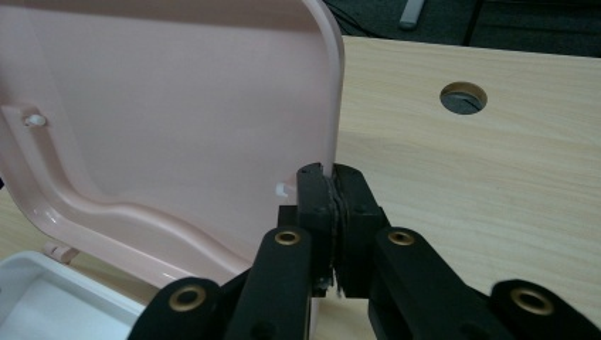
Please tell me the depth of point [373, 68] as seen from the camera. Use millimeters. 399 millimeters
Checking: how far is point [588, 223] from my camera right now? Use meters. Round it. 0.27 meters
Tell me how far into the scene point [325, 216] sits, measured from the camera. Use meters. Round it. 0.08 meters
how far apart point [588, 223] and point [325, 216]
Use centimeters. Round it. 31 centimeters
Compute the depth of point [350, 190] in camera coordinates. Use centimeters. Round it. 9 centimeters
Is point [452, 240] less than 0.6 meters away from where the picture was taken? Yes
